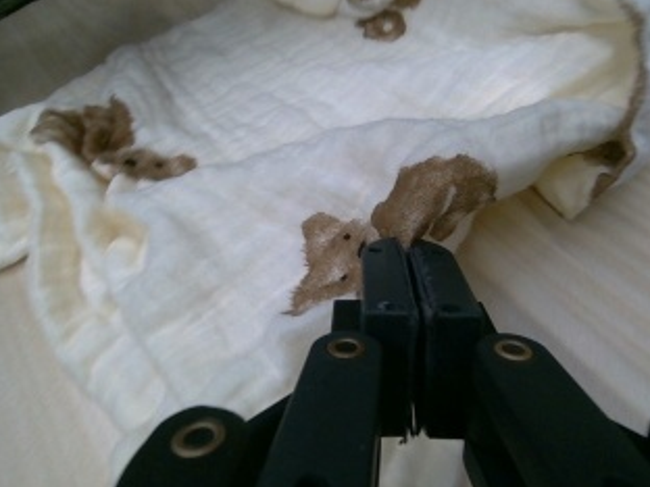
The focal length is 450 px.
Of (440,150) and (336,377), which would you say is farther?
(440,150)

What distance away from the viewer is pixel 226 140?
0.625 feet

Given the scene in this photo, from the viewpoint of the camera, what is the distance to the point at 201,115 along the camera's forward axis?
204 millimetres

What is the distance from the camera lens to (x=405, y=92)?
175 mm

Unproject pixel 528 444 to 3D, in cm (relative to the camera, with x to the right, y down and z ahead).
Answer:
(2.3, 2.3, 5.1)

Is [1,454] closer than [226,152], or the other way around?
[1,454]

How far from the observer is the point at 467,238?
14.8 cm

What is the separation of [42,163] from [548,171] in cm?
18.9

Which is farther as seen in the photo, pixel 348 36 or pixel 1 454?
pixel 348 36

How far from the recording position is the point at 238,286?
0.457 ft

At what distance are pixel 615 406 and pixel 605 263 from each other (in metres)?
0.043

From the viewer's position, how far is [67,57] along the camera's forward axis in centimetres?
25.1

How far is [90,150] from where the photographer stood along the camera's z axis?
0.620ft

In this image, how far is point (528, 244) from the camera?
0.142 m

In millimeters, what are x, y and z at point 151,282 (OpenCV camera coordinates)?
(-54, 12, 145)

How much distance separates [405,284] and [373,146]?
6.8cm

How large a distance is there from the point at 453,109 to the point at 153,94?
0.450 feet

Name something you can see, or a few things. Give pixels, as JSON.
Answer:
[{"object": "cloth", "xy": [334, 125]}]
